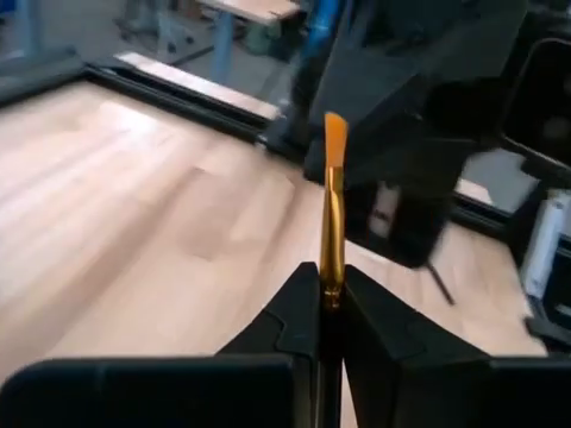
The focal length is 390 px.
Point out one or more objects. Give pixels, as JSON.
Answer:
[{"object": "brush", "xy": [331, 202]}]

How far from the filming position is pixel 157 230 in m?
0.41

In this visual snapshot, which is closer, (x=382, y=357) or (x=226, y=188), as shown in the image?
(x=382, y=357)

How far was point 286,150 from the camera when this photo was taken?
59.8cm

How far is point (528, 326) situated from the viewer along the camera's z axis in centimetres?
44.6

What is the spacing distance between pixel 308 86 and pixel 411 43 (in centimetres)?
42.4

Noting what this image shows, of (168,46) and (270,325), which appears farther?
(168,46)

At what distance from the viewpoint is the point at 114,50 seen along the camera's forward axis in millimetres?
2946

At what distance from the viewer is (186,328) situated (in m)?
0.33

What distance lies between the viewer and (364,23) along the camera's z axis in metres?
0.13

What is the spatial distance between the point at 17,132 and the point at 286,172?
34.8cm

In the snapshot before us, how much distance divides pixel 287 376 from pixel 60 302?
33.9 centimetres

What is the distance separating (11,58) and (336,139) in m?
3.04

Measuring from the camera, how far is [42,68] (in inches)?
95.58

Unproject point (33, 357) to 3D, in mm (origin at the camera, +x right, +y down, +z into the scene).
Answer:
(-179, 102, 275)

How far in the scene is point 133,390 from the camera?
0.116ft

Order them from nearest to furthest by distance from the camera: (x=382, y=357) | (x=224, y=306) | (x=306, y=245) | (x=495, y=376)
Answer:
(x=495, y=376) → (x=382, y=357) → (x=224, y=306) → (x=306, y=245)

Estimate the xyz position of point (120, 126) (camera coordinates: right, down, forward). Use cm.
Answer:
(-23.5, -12.5, 55.3)
